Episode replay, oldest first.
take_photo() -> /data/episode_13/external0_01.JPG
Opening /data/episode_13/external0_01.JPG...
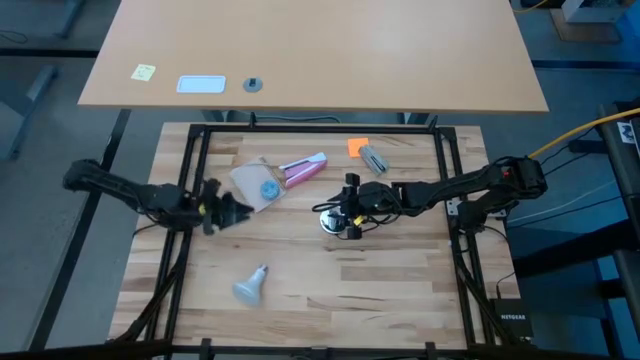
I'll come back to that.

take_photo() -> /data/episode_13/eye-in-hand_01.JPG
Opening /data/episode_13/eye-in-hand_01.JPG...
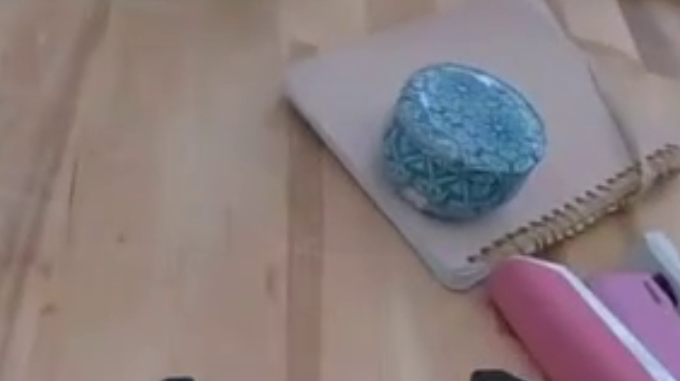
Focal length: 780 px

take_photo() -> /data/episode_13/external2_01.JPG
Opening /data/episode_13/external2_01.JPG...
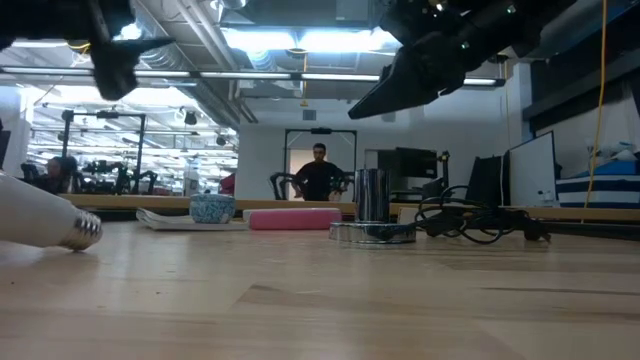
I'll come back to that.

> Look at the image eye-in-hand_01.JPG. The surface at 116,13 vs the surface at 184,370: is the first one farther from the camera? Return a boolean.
True
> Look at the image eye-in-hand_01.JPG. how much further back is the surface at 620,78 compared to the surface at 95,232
206 mm.
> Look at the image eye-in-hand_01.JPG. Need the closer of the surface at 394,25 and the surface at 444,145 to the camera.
The surface at 444,145.
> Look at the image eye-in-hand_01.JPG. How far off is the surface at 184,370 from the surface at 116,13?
186 mm.
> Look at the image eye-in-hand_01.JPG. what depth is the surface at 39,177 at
288 mm.
